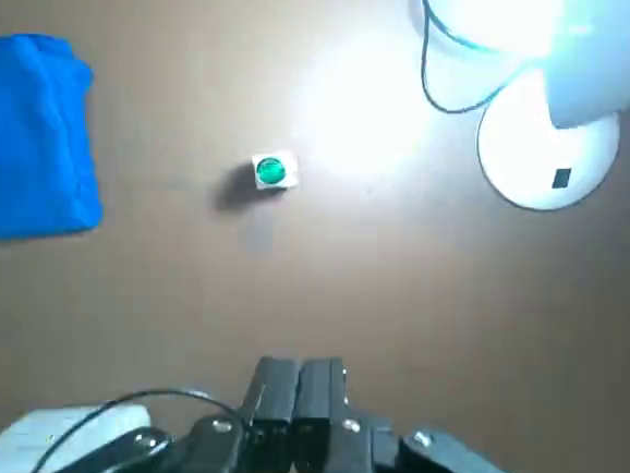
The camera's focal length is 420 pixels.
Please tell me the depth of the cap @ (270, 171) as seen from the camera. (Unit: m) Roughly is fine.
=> Approx. 0.35 metres.
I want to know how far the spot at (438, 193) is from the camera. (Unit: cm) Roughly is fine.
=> Approx. 43 centimetres.
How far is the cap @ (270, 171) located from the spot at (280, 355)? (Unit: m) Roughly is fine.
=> Approx. 0.21 metres.
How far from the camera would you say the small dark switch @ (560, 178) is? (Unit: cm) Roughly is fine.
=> Approx. 40 centimetres.
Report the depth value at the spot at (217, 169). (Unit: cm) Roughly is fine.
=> Approx. 43 centimetres.
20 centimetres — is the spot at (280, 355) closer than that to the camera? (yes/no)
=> No.
